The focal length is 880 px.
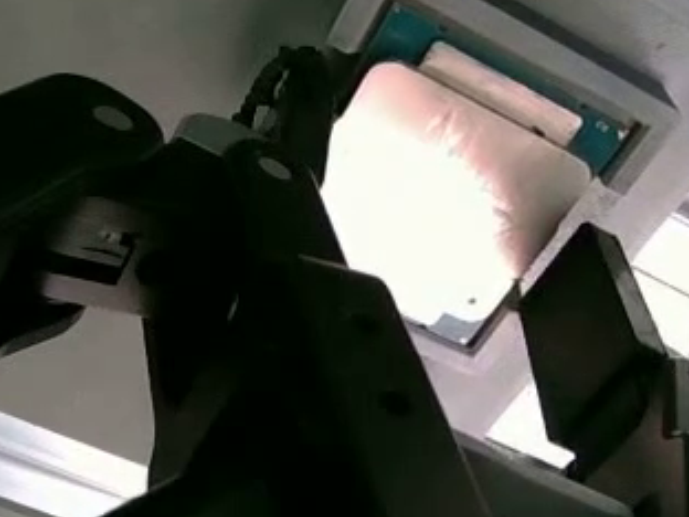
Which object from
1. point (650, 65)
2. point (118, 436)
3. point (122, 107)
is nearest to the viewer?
point (122, 107)

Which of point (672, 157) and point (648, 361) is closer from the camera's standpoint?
point (648, 361)

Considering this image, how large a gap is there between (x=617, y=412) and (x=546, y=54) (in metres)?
0.056

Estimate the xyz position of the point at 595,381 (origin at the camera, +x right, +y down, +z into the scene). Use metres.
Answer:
(0.039, 0.019, 0.133)

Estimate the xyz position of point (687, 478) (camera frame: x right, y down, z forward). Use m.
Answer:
(0.037, 0.024, 0.094)

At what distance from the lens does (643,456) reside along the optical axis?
10.8cm

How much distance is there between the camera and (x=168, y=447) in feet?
0.337

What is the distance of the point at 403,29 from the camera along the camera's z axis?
0.135 meters

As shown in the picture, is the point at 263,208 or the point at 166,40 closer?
the point at 263,208

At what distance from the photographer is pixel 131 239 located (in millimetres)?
107

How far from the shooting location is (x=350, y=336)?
8.8cm

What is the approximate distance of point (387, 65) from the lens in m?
0.135

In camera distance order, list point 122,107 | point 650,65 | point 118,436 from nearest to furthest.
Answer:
point 122,107
point 650,65
point 118,436

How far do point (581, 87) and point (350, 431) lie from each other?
8.5cm

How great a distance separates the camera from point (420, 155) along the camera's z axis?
0.142 meters

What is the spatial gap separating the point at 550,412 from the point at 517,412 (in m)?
0.063

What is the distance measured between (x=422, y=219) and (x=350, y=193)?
1.4cm

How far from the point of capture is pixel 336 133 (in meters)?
0.140

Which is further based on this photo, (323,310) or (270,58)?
(270,58)

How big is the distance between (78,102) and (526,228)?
3.05 inches

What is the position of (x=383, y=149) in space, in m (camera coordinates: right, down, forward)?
(0.006, -0.018, 0.142)

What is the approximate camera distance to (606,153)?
0.145m
